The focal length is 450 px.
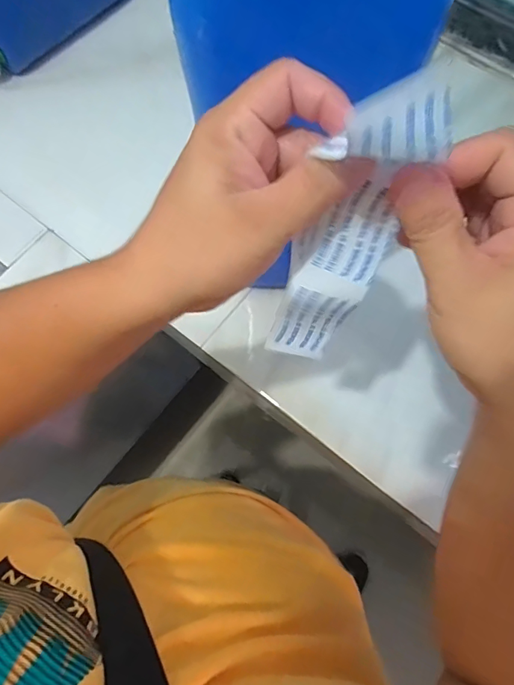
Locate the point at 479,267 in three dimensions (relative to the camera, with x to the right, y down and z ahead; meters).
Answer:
(0.097, -0.032, 0.197)

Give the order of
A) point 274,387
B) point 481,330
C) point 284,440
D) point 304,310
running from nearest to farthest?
1. point 481,330
2. point 304,310
3. point 274,387
4. point 284,440

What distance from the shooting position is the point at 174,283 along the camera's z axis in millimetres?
219

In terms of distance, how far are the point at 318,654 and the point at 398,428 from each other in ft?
0.958

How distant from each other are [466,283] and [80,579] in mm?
247

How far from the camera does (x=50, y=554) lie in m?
0.247

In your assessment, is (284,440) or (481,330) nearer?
(481,330)

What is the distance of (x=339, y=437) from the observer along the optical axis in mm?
534

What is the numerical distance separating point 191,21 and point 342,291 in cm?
17.9

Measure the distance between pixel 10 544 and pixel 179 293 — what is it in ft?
0.510

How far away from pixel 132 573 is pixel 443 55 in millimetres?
809

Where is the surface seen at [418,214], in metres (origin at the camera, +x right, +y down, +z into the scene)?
(0.072, -0.057, 0.203)

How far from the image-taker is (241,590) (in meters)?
0.320

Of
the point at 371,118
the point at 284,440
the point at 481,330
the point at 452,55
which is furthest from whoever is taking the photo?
the point at 284,440

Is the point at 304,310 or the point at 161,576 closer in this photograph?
the point at 304,310

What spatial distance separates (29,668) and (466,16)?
0.877 meters

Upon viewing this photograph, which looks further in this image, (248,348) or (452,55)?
(452,55)

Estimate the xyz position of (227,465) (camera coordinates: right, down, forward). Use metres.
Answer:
(-0.113, 0.467, 1.724)

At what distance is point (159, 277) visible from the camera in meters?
0.219

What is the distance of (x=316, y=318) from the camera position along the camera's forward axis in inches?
10.72

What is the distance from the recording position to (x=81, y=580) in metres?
0.246

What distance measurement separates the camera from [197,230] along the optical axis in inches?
8.27

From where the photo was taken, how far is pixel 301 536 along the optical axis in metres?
0.428
